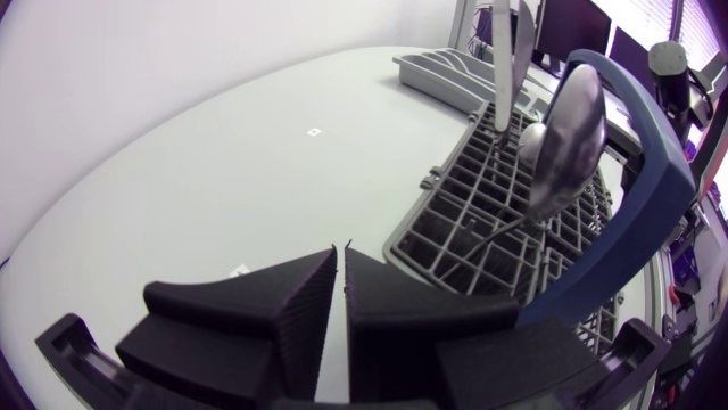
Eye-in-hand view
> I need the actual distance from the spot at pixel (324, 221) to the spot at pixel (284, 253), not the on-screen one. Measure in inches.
Around 2.1 inches.
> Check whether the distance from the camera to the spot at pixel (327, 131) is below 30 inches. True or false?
True
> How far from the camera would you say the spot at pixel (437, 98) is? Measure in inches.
It's roughly 19.2 inches from the lens.
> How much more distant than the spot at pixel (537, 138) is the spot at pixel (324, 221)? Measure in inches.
Roughly 4.4 inches.
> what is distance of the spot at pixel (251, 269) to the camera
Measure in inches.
Maybe 8.6 inches.
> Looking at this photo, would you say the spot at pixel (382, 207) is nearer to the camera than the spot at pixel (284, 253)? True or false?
False
